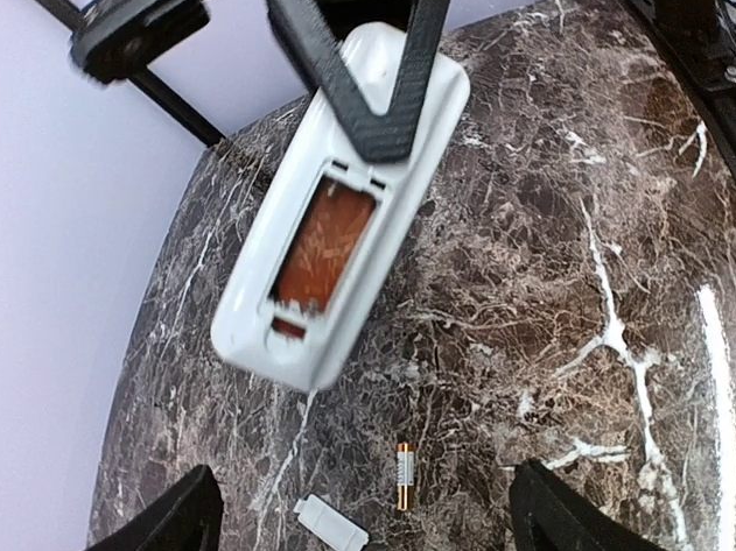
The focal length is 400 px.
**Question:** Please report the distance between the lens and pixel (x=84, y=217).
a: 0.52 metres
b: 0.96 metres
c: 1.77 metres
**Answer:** a

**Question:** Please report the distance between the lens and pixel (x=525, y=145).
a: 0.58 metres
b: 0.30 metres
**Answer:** b

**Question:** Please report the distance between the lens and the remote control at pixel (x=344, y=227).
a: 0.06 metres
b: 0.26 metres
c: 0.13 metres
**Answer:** c

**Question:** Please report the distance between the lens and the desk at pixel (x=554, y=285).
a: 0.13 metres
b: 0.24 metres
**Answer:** b

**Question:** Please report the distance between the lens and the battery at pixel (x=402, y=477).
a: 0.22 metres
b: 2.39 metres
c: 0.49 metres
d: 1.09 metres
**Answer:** a

